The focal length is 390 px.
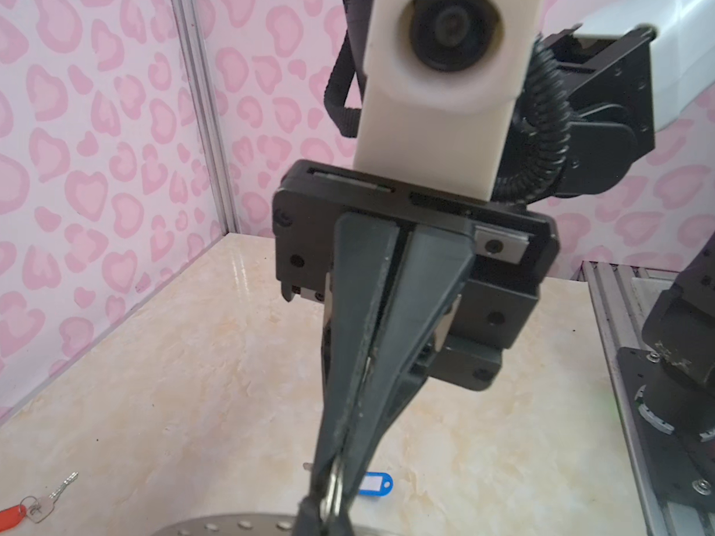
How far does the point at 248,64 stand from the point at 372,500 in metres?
0.718

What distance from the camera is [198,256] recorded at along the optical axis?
0.810 m

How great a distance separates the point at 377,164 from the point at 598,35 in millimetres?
169

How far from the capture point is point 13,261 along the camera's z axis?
479 mm

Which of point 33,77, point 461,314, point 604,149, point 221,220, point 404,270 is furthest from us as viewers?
point 221,220

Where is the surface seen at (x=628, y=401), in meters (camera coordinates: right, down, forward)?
(0.309, 0.146, 0.478)

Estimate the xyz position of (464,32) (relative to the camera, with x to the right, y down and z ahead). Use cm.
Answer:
(2.3, -4.9, 9.4)

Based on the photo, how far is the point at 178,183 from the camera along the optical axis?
0.758 metres

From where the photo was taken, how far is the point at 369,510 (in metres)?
0.371

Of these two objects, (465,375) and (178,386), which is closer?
(465,375)

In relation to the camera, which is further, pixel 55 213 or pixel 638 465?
pixel 55 213

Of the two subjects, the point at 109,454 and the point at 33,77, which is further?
the point at 33,77

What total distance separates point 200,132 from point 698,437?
0.879 metres

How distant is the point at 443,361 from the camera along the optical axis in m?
0.165

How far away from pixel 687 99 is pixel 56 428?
25.20 inches

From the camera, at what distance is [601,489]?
1.290 feet

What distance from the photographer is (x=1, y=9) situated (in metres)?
0.451

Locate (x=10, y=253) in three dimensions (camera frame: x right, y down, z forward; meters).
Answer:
(-0.459, -0.019, 0.475)

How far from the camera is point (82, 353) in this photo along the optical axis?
56.5 cm

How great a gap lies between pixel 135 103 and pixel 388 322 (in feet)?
2.339

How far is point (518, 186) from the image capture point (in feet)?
0.515

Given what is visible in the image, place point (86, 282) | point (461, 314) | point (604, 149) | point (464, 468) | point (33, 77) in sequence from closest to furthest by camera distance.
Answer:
point (461, 314), point (604, 149), point (464, 468), point (33, 77), point (86, 282)

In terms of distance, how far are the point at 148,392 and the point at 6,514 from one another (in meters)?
0.177
